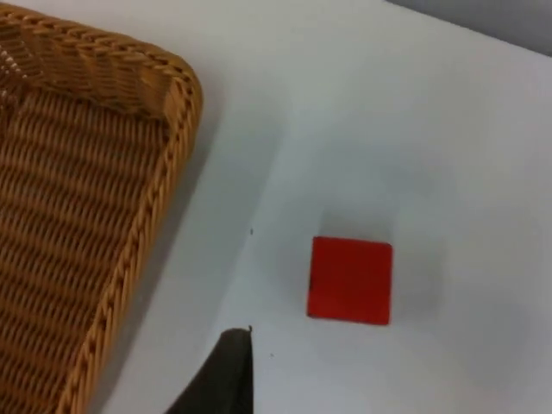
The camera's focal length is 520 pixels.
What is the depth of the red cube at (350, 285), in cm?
31.1
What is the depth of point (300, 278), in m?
0.37
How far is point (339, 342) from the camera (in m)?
0.35
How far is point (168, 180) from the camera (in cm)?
32.4
